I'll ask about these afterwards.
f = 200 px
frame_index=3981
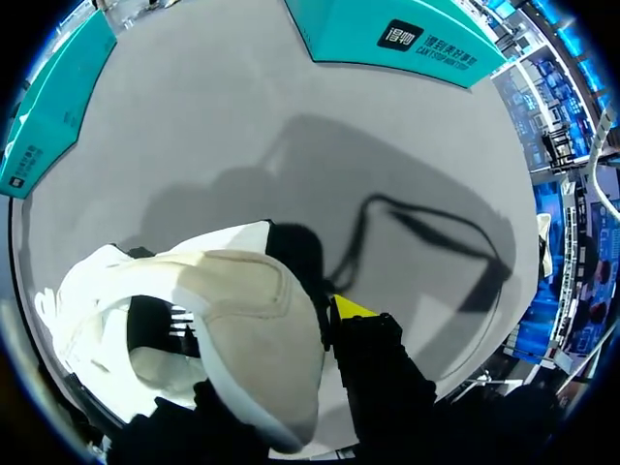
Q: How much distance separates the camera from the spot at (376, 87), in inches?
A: 9 inches
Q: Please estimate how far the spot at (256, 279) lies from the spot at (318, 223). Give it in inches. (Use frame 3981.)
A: 5 inches
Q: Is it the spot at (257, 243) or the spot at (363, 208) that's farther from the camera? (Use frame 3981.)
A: the spot at (363, 208)
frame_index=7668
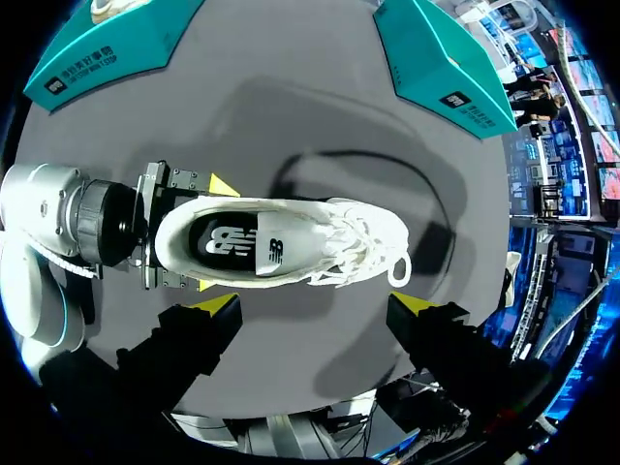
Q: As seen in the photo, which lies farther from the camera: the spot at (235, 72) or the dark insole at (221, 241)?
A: the spot at (235, 72)
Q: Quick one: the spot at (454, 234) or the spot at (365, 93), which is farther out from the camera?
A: the spot at (454, 234)
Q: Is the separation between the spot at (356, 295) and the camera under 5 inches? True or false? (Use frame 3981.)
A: false
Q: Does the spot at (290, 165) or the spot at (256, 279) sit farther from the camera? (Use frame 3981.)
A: the spot at (290, 165)
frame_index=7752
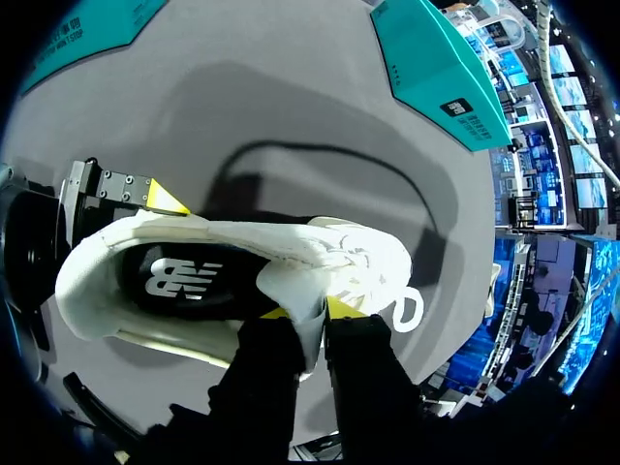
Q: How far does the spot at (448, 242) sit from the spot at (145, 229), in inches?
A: 18 inches
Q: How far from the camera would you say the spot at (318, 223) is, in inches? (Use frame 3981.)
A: 8 inches
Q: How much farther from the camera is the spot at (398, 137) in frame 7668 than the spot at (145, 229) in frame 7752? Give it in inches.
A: 8 inches
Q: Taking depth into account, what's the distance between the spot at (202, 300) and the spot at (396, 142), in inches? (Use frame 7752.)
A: 12 inches
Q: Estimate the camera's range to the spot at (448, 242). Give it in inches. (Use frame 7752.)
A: 14 inches
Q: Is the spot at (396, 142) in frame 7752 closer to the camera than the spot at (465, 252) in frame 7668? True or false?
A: true
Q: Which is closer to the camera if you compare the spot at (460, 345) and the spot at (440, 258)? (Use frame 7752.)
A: the spot at (440, 258)
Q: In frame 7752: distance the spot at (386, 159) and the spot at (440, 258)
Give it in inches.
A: 8 inches
